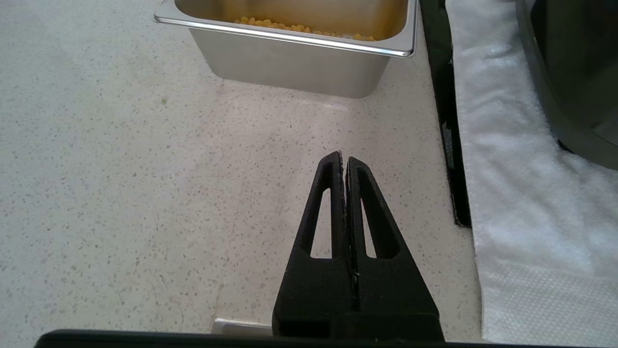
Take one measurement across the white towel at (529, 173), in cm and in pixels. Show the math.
Physical size ≈ 12.6 cm
Edge pixels: (466, 180), (600, 166)
Size in the image = √((600 - 466)² + (180 - 166)²) = 135 px
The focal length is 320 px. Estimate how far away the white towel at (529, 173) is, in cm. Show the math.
Depth = focal length × physical size / size in the image = 320 × 12.6 / 135 = 29.9 cm
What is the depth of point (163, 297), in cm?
24.6
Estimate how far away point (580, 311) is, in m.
0.236
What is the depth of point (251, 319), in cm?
23.8
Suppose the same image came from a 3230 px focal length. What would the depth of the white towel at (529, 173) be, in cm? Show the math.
Depth = focal length × physical size / size in the image = 3230 × 12.6 / 135 = 301.5 cm
